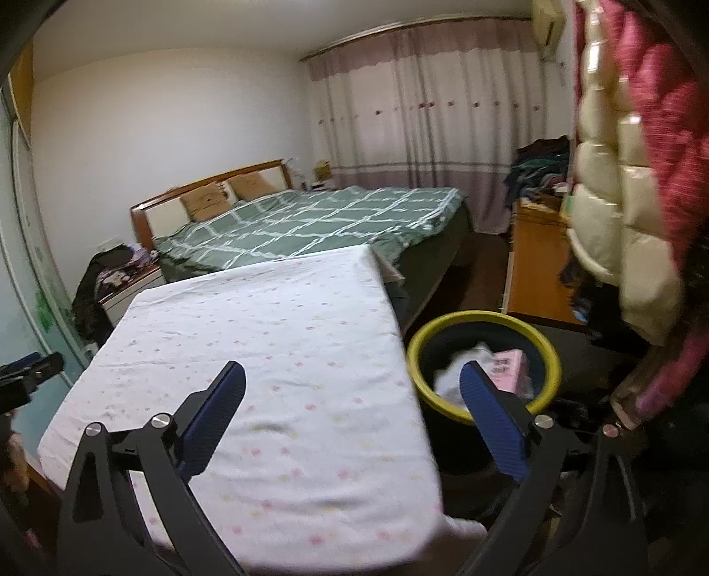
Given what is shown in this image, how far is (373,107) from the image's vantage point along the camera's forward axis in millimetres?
2762

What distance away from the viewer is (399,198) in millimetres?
1968

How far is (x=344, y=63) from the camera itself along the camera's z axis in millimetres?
2593

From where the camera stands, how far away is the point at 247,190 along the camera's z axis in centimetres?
257.4

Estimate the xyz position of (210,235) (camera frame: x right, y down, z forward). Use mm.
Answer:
(-1115, -427, 1920)

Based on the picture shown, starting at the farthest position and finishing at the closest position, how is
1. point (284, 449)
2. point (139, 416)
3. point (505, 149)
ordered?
point (505, 149)
point (139, 416)
point (284, 449)

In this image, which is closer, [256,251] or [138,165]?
[256,251]

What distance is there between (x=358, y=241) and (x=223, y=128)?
94.63 inches

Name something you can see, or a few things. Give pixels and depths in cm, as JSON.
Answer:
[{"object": "trash bin", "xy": [484, 355], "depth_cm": 43.1}, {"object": "pink packet", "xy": [510, 367], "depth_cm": 36.0}]

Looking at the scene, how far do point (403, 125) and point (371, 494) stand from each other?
10.915 ft

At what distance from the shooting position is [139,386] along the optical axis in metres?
0.312

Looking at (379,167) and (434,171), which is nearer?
(434,171)

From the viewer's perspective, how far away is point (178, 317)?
49.1 cm

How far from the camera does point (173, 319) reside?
0.484 meters

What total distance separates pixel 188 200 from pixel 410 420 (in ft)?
8.665

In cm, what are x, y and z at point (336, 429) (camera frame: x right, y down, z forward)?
(-1.5, 13.8, 24.5)

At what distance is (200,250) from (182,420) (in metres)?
1.845

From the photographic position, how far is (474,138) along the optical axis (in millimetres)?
2356
